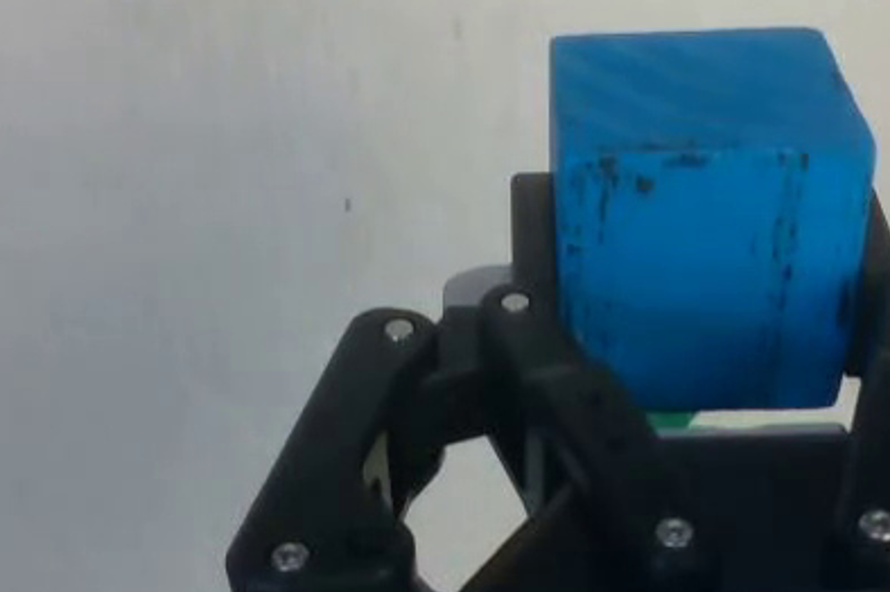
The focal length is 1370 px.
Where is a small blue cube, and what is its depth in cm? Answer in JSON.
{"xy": [705, 211], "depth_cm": 18.1}
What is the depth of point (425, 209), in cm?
46.6
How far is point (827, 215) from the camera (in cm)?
18.1
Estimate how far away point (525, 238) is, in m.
0.196
